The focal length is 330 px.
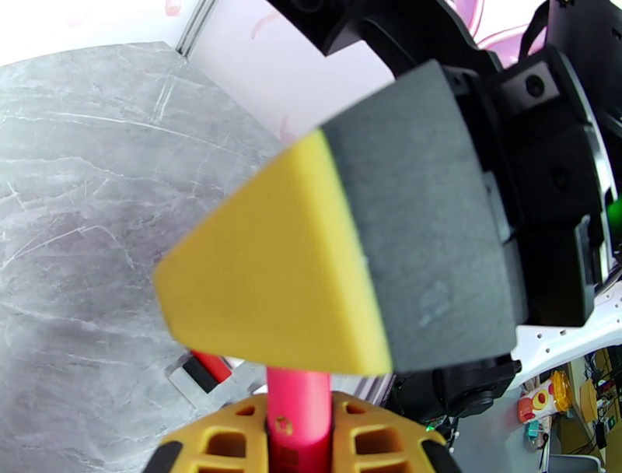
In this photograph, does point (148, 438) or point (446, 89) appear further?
point (148, 438)

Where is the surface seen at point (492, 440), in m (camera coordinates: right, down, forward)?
(0.314, 0.324, 0.391)

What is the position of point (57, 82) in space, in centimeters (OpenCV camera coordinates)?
(-38.1, -25.2, 33.1)

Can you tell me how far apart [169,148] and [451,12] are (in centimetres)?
39.0

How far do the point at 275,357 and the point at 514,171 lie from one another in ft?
0.21

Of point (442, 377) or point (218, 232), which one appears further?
point (442, 377)

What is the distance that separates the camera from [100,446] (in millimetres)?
163

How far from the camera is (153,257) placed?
0.29 metres

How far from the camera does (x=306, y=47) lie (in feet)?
1.74

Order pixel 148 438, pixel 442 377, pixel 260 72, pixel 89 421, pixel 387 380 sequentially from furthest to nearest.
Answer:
pixel 260 72, pixel 387 380, pixel 442 377, pixel 148 438, pixel 89 421

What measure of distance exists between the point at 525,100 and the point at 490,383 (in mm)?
256

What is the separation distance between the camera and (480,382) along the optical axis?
23.3cm

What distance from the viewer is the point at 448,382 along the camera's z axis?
259 mm

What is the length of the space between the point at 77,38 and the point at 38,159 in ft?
1.10

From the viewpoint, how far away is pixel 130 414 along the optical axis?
0.638 feet

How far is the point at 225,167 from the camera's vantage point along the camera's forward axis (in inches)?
17.04

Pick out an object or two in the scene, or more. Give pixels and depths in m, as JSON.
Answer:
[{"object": "red pen", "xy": [298, 404], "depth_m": 0.059}]

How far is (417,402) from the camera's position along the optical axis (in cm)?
30.8
